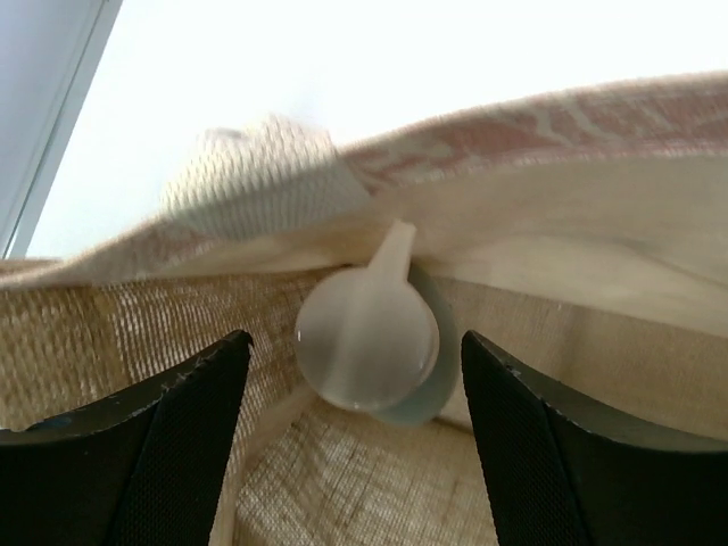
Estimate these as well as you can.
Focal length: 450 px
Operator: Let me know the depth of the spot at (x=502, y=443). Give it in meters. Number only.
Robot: 0.107
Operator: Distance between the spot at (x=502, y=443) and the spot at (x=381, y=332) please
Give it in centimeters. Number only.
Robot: 5.4
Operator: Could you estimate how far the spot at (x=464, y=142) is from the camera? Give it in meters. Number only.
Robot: 0.085
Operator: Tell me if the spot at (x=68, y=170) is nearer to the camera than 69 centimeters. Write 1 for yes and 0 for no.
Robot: 1
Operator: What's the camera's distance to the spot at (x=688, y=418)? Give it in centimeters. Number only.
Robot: 27.3
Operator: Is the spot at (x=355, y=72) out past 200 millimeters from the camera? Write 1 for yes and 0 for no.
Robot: 1
